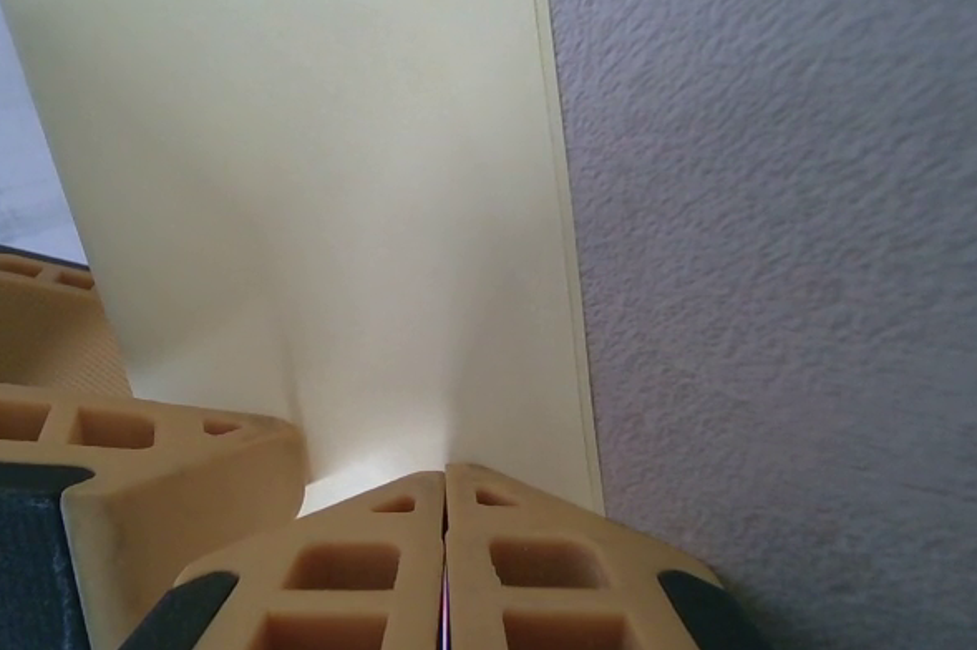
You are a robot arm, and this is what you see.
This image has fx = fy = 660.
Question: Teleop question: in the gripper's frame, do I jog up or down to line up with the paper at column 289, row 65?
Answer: up

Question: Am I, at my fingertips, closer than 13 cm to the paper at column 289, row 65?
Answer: yes

